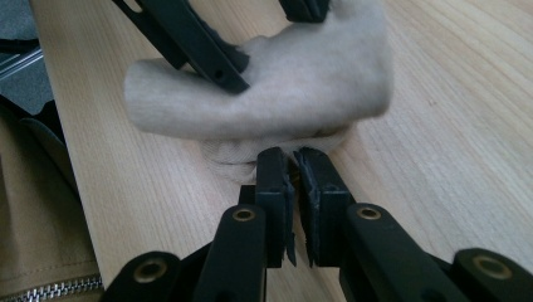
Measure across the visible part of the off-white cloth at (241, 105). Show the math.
Physical span: about 7.6 cm
Endpoints: (155, 133), (390, 58)
Apparent span = sqrt((390 - 155)^2 + (133 - 58)^2) = 247 px
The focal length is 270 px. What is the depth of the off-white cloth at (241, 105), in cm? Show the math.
Depth = focal length * physical span / apparent span = 270 * 7.6 / 247 = 8.3 cm
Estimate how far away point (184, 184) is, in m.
0.12
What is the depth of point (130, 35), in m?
0.16
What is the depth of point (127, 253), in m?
0.12
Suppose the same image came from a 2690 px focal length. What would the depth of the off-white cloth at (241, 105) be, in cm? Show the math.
Depth = focal length * physical span / apparent span = 2690 * 7.6 / 247 = 82.8 cm
